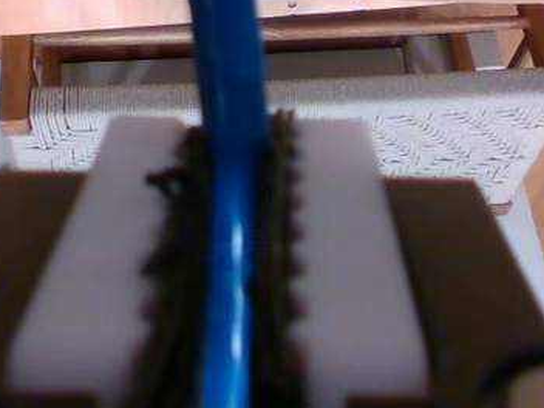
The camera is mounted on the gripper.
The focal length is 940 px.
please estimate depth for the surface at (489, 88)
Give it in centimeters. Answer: 141.3
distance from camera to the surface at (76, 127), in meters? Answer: 1.329
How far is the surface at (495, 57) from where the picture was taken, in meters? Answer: 1.676
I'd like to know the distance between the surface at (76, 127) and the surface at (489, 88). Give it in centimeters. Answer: 61.3
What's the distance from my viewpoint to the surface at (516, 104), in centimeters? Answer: 142.2
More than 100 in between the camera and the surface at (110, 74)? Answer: no
